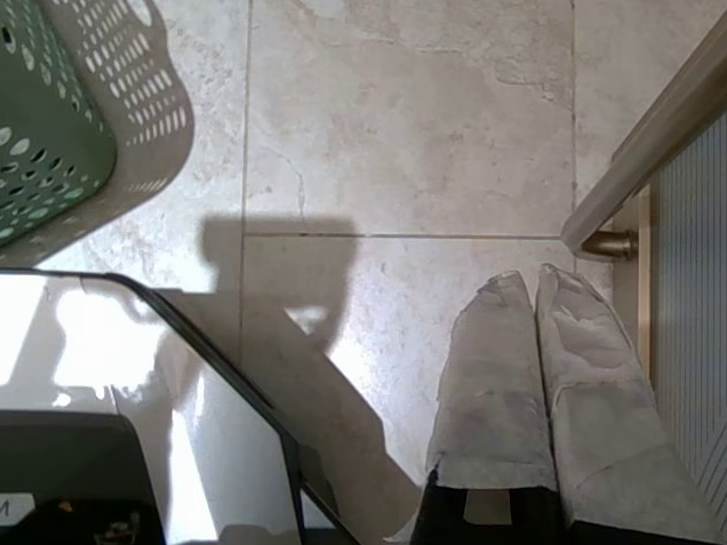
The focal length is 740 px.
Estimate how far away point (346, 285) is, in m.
0.72
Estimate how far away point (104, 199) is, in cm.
72.2
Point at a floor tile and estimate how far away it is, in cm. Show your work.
Pixel: (409, 38)
Edges: (252, 72), (570, 72)
Size in pixels = 570 - 252 = 318 px
Real size ~ 32.2 cm
Distance = focal length * real size / size in pixels = 740 * 32.2 / 318 = 74.9 cm
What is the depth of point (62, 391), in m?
0.47
